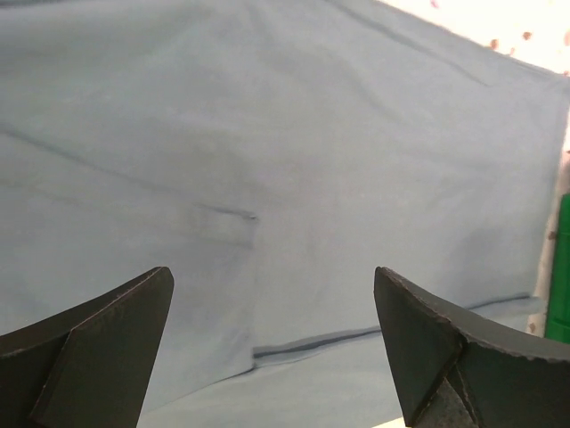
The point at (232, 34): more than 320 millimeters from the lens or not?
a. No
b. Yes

a.

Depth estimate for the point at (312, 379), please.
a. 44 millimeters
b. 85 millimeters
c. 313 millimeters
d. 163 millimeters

c.

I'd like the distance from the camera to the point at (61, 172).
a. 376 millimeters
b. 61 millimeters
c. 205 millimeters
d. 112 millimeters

c.

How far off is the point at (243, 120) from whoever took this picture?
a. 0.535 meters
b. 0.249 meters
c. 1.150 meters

b.

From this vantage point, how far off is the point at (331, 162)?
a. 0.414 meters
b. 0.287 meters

b.

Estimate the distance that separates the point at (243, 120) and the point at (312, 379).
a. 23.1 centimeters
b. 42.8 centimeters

a.

